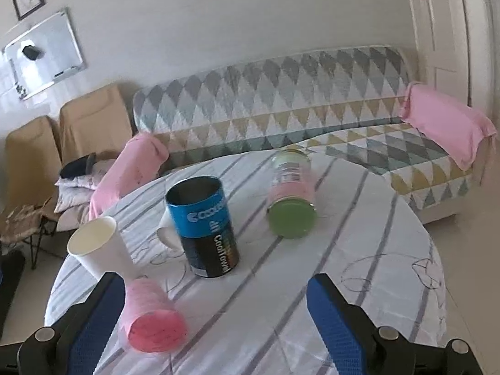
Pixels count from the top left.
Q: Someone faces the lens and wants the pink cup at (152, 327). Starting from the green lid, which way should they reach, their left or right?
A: Right.
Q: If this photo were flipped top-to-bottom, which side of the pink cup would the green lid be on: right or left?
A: Right.
